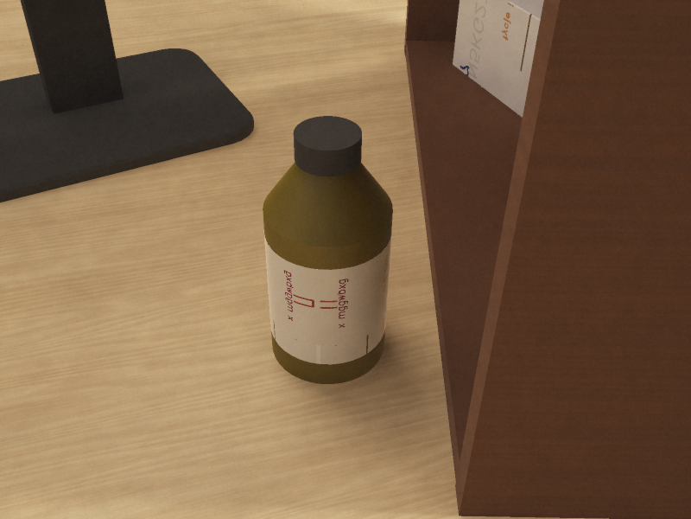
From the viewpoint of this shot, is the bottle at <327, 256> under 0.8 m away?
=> Yes.
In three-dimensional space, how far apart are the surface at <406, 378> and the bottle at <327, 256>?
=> Around 0.094 m, point to point.
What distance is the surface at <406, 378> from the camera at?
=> Looks like 0.390 m.
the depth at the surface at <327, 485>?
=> Its depth is about 0.340 m.
